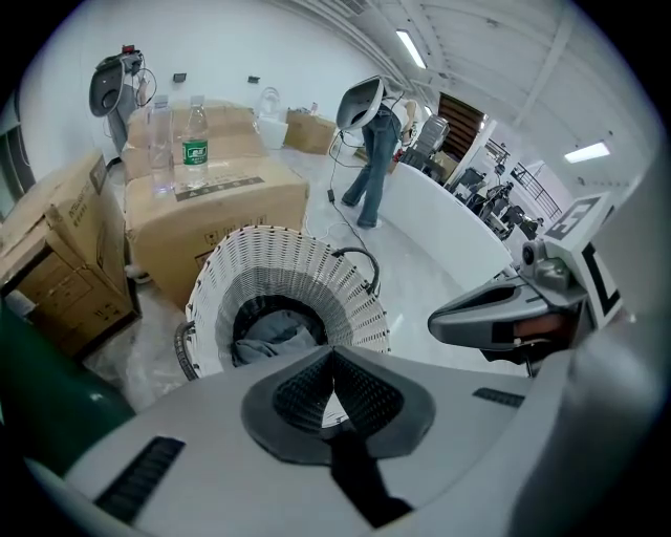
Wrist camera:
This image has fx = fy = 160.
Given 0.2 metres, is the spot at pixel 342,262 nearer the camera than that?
nope
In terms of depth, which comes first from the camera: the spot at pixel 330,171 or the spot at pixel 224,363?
the spot at pixel 224,363
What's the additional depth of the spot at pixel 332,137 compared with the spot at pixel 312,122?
0.39 metres
